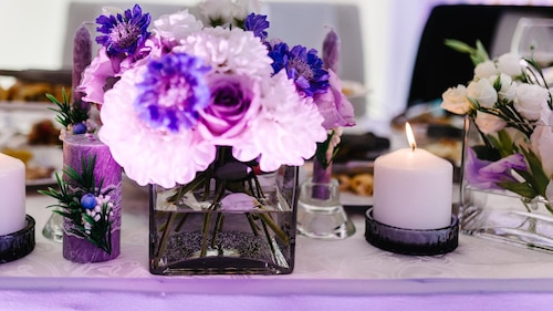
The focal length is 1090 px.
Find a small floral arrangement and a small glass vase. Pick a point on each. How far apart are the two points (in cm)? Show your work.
Small floral arrangement: at (207, 92), depth ≈ 76.6 cm
Small glass vase: at (225, 221), depth ≈ 86.3 cm
Gap across the image ≈ 10.4 cm
Depth gap = 86.3 - 76.6 = 9.7 cm
Total distance = √(gap across the image² + depth gap²) = √(10.4² + 9.7²) = 14.2 cm
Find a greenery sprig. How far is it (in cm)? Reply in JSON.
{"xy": [84, 204], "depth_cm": 86.9}
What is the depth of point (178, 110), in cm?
77.2
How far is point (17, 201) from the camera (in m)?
0.885
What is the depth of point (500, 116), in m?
0.946
